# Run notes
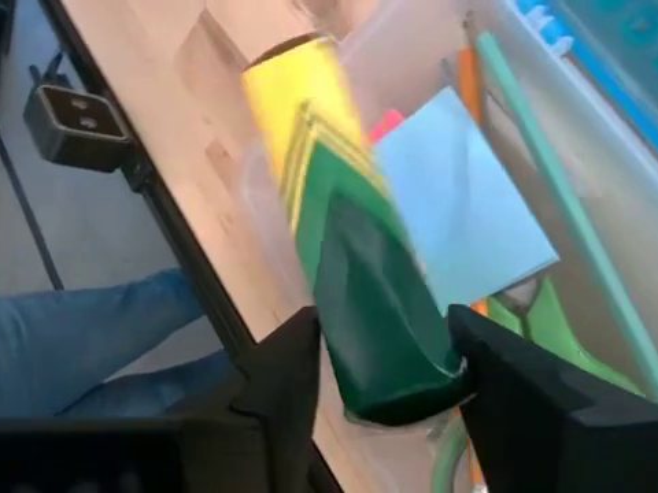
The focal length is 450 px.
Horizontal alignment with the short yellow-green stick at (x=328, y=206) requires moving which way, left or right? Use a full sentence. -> Measured against the claw, the short yellow-green stick at (x=328, y=206) lies left.
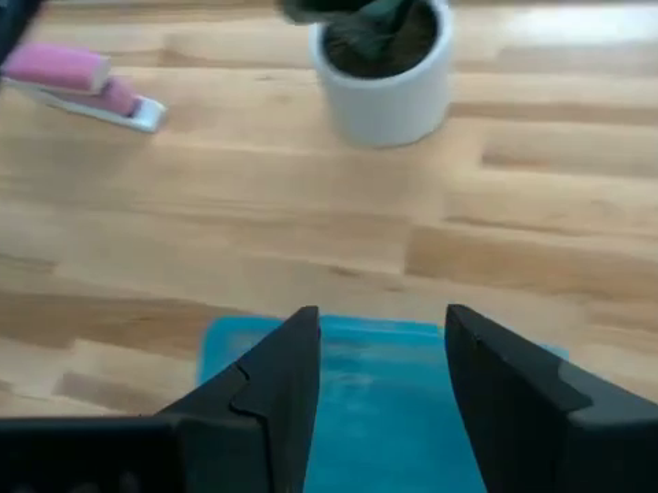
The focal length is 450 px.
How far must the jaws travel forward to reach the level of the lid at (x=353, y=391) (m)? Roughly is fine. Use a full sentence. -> Projected onto the approach axis, the distance from the fingertips to the lid at (x=353, y=391) comes to 0.15 metres.
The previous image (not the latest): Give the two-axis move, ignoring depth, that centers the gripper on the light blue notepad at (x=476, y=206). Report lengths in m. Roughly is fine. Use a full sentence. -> Pointing the fingers straight at the light blue notepad at (x=476, y=206) calls for a shift of 0.04 metres right and 0.01 metres up.
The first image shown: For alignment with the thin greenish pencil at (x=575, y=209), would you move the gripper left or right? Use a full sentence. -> The lateral correction needed for the thin greenish pencil at (x=575, y=209) is to the right.
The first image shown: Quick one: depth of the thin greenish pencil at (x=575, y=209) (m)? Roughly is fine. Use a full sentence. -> The z-distance from the camera to the thin greenish pencil at (x=575, y=209) is 0.15 metres.
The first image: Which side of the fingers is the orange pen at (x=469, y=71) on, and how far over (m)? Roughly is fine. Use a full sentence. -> The sideways correction needed to align the end effector with the orange pen at (x=469, y=71) is 0.04 metres right.
